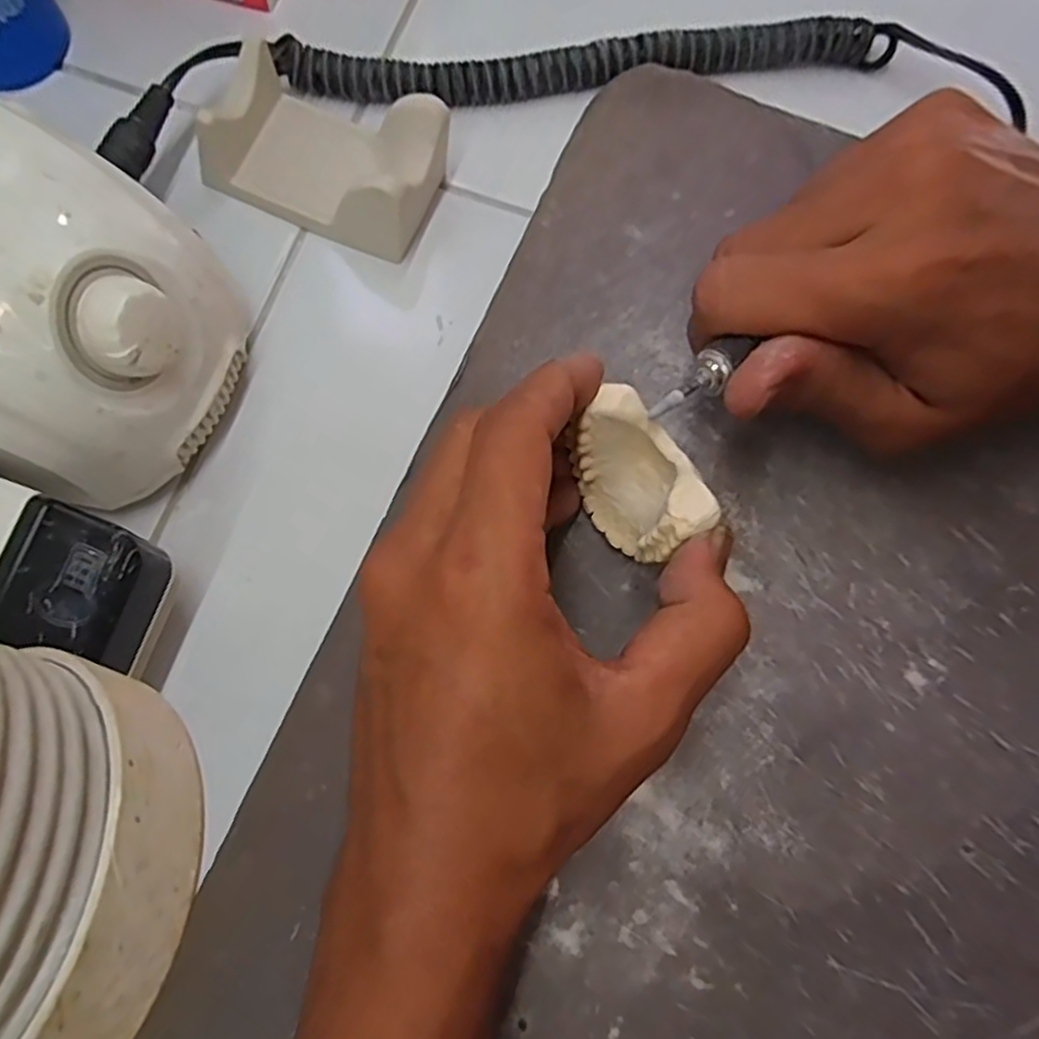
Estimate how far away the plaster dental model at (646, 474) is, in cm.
22.7
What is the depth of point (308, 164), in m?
0.254
